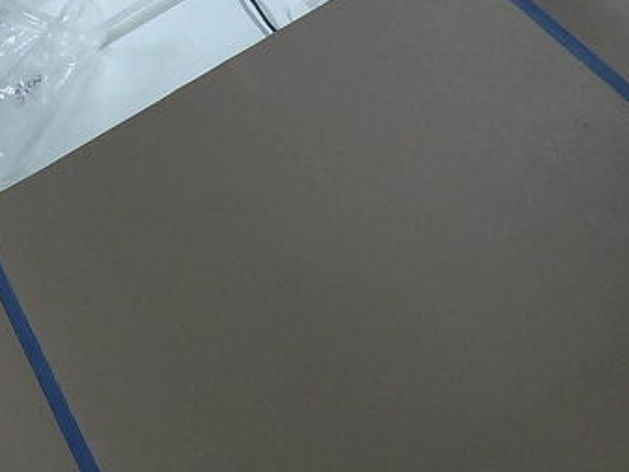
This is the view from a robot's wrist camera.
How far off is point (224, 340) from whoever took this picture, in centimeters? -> 51.6
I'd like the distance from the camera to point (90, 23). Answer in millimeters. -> 800
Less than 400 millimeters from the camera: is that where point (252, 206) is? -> No
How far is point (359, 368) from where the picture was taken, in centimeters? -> 49.6
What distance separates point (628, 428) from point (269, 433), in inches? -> 7.5
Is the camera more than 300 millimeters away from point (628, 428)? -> Yes
